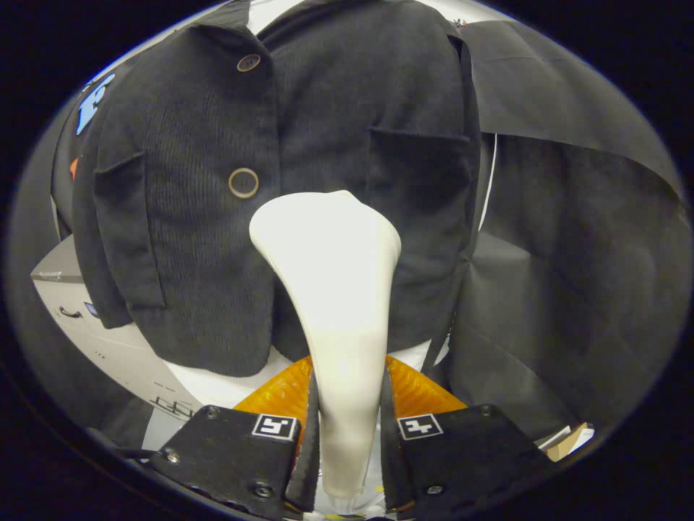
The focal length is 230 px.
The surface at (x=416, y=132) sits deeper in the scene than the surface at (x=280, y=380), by 0.041 metres.
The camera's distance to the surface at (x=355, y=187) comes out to 0.160 metres.
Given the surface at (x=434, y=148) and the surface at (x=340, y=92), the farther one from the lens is the surface at (x=434, y=148).
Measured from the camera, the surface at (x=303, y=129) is 0.138 metres away.
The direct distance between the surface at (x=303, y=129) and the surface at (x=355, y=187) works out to 0.063 metres.
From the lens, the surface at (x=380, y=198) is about 0.163 metres away.
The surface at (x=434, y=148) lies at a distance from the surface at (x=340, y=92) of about 0.086 metres.
